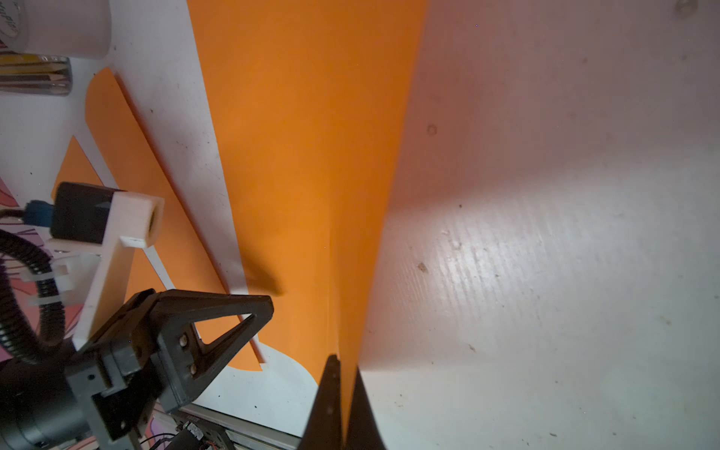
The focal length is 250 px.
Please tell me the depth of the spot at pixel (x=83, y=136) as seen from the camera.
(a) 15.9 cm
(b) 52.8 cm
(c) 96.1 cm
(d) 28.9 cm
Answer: d
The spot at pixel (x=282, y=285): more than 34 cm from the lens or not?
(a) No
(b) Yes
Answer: a
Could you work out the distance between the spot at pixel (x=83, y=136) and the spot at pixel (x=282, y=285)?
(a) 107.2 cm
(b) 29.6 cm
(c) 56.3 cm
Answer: b
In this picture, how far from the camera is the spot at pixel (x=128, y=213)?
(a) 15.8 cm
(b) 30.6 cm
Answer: a
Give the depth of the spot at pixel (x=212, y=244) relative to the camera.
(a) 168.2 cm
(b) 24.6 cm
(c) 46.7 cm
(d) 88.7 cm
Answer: b
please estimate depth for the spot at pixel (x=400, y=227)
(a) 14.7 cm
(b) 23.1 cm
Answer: a
